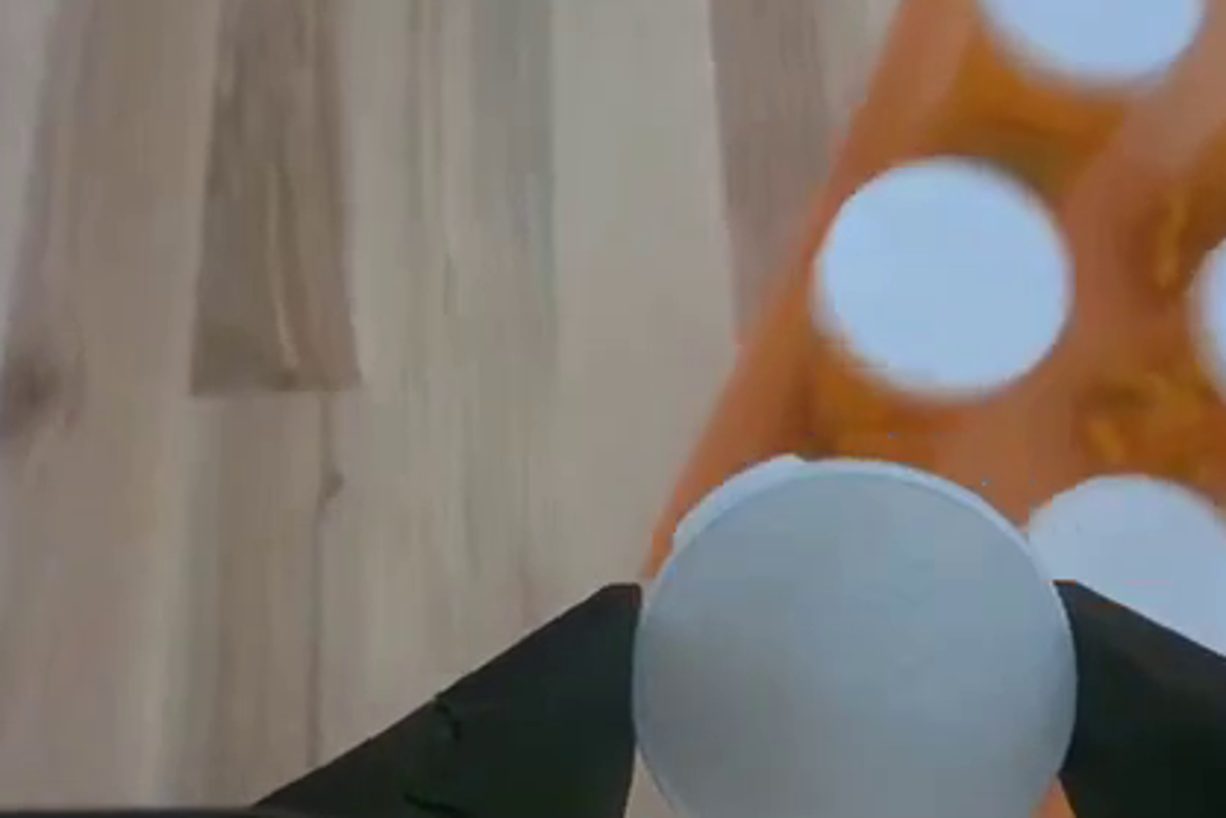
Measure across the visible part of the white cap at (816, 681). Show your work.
Physical size ≈ 4.3 cm
Opposite edges: (636, 681), (1074, 681)
Size in the image = 1074 - 636 = 438 px
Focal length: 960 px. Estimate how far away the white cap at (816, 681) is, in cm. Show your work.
Depth = focal length · physical size / size in the image = 960 · 4.3 / 438 = 9.4 cm
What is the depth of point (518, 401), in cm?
23.5
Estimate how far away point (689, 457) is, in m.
0.23
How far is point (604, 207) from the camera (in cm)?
25.2
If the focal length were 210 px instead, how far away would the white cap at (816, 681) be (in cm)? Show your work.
Depth = focal length · physical size / size in the image = 210 · 4.3 / 438 = 2.1 cm
